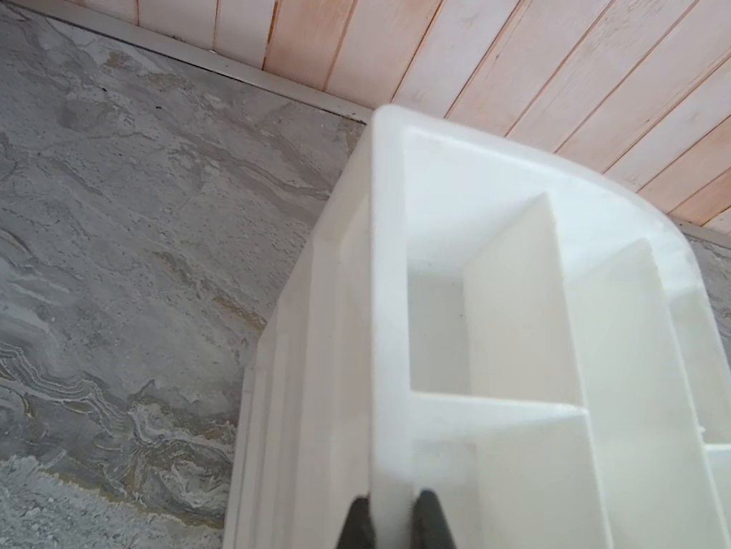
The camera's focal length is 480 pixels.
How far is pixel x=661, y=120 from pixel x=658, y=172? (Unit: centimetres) about 8.4 centimetres
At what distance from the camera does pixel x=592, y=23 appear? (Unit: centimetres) about 41.9 centimetres
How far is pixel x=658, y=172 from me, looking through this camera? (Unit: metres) about 0.563 metres
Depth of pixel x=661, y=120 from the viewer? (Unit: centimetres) about 49.9 centimetres
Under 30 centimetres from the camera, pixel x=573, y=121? no
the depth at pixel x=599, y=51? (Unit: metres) about 0.441 metres
